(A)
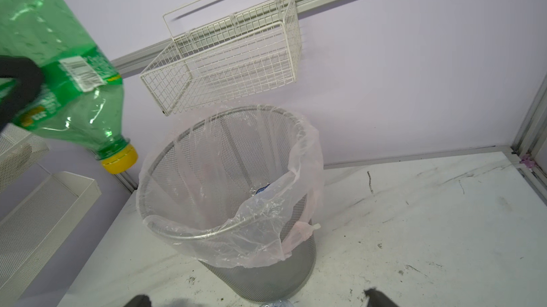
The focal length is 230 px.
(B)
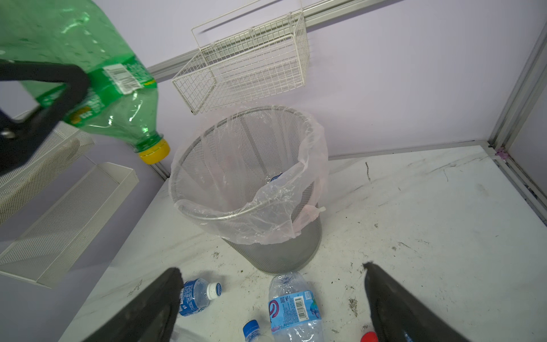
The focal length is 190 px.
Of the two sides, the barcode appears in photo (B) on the left.
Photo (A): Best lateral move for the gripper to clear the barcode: right.
